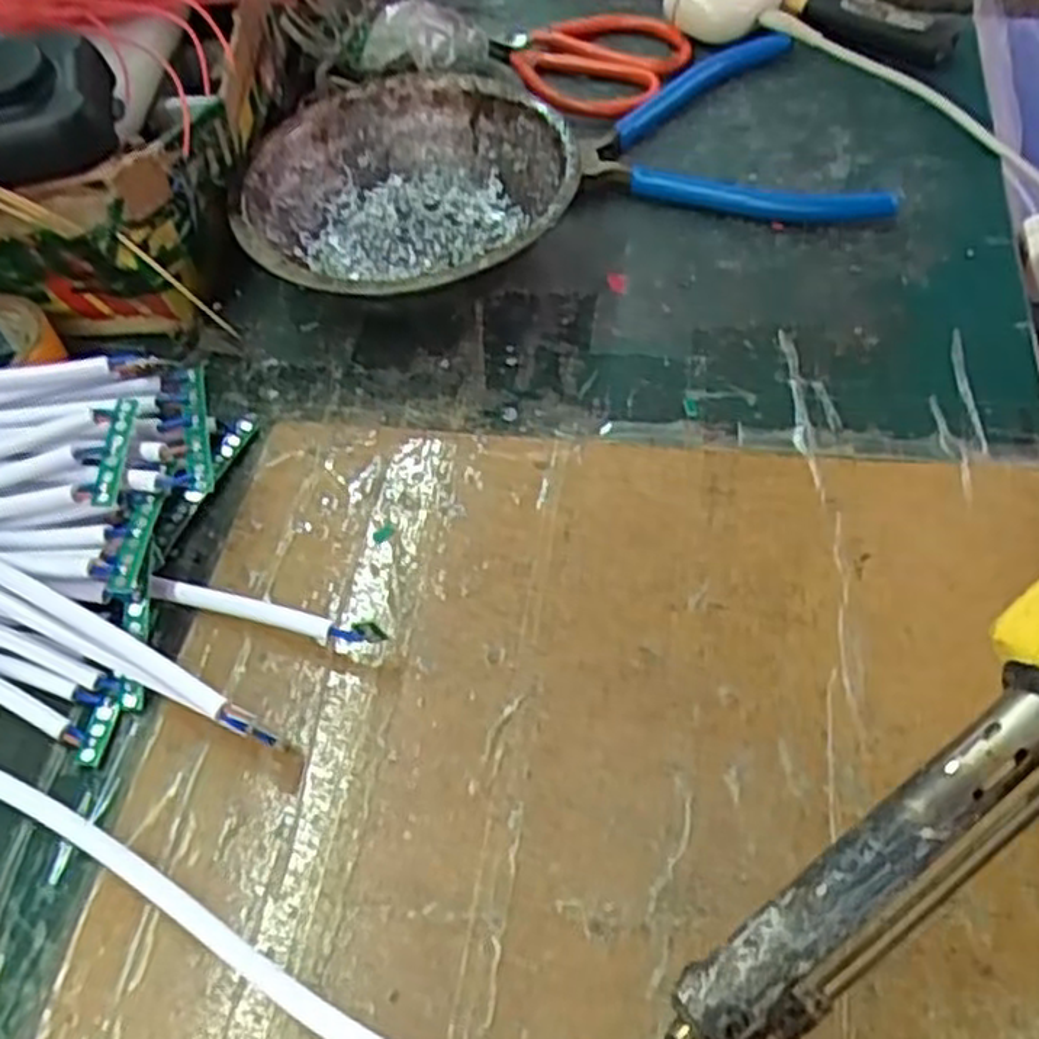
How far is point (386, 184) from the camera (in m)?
0.362
